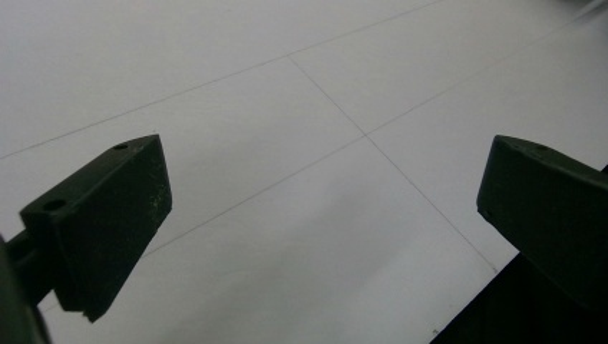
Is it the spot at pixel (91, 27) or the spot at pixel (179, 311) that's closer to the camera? The spot at pixel (179, 311).
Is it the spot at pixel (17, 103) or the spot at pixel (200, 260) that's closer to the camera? The spot at pixel (200, 260).
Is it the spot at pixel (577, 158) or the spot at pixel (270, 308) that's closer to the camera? The spot at pixel (270, 308).
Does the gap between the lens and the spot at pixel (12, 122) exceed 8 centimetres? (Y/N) Y.
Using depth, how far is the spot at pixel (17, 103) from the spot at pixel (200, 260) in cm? 15.4 centimetres.
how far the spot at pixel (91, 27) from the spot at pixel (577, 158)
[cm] 36.6 centimetres.
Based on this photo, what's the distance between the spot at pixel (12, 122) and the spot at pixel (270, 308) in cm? 18.4 centimetres.
